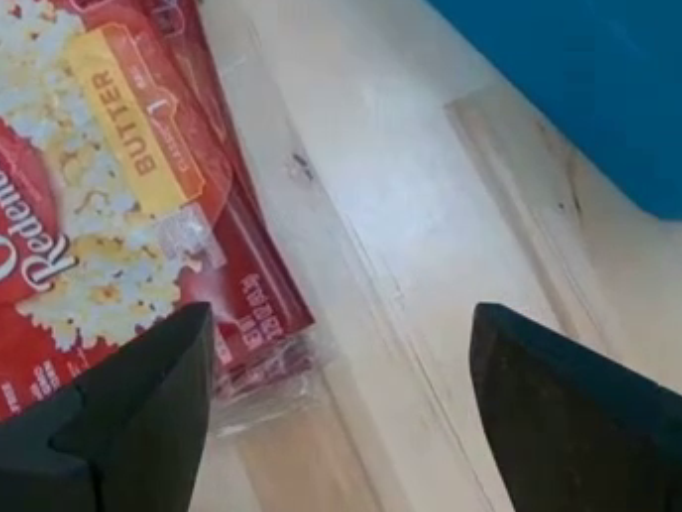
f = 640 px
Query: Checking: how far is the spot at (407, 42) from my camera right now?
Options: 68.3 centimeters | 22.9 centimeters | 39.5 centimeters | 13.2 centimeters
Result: 22.9 centimeters
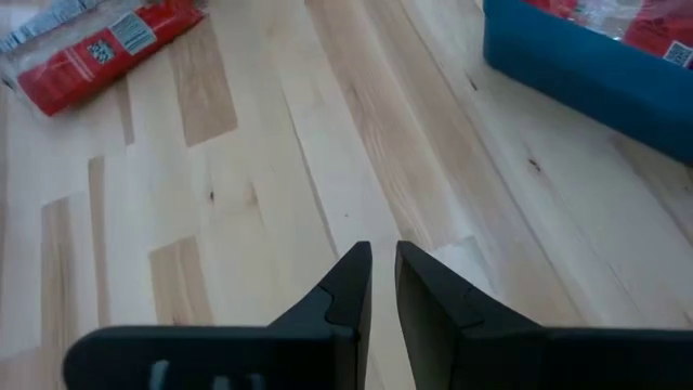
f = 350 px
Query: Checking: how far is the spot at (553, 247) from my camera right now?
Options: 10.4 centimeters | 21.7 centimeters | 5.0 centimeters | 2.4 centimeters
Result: 21.7 centimeters
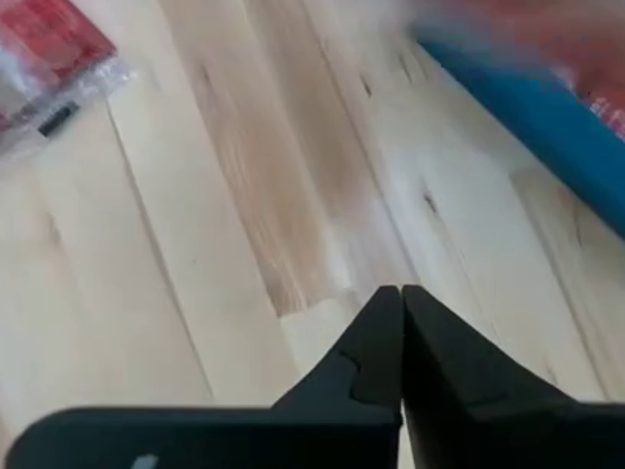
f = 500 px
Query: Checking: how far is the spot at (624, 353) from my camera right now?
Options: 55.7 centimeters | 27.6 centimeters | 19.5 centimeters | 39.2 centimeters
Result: 27.6 centimeters
